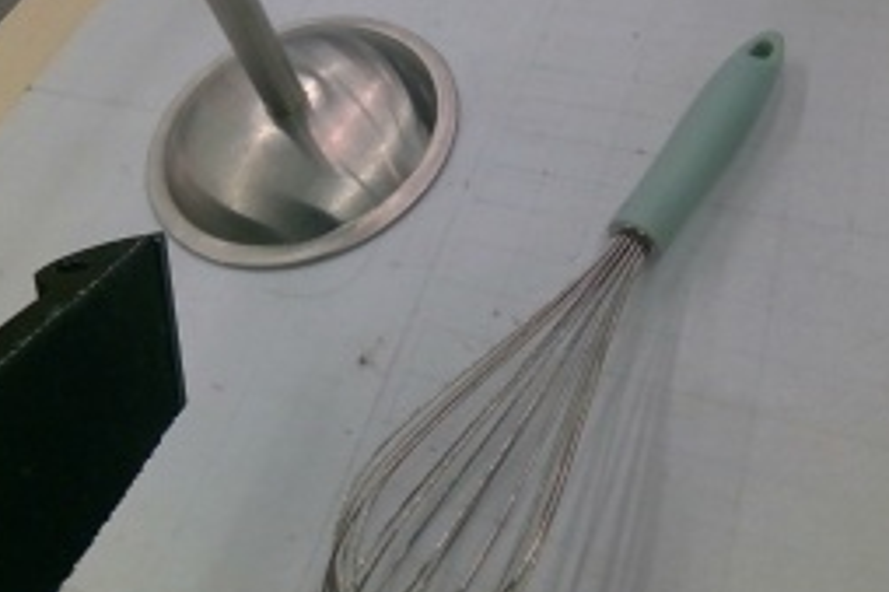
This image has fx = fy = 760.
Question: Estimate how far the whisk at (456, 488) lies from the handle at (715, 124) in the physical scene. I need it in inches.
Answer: From the handle at (715, 124) to the whisk at (456, 488) it is 6.5 inches.

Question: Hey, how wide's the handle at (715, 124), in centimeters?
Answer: The true width of the handle at (715, 124) is 2.5 centimeters.

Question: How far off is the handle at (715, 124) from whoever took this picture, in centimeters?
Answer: The distance from the camera to the handle at (715, 124) is 29.2 centimeters.

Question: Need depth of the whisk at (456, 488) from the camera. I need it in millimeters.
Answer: In camera coordinates, the whisk at (456, 488) has a depth of 252 millimeters.

